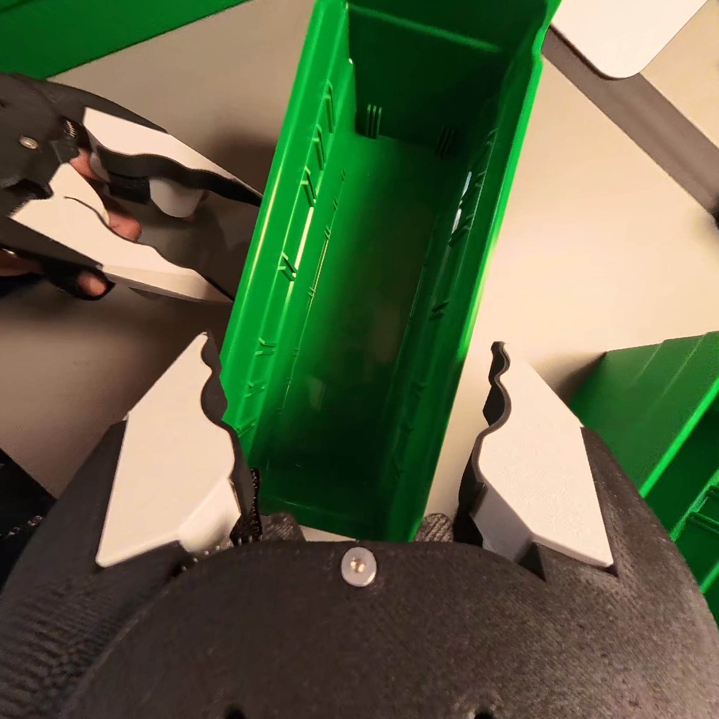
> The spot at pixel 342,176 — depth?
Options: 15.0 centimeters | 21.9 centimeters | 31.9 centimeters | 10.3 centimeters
21.9 centimeters
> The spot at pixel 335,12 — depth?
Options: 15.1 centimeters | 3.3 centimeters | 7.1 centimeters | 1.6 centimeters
15.1 centimeters
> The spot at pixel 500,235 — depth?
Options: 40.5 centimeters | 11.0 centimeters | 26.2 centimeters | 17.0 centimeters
26.2 centimeters
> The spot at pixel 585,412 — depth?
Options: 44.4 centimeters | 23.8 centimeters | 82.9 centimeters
23.8 centimeters
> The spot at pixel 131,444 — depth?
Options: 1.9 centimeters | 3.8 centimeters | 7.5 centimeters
7.5 centimeters
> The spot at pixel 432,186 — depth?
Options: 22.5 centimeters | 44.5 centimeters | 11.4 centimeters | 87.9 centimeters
22.5 centimeters
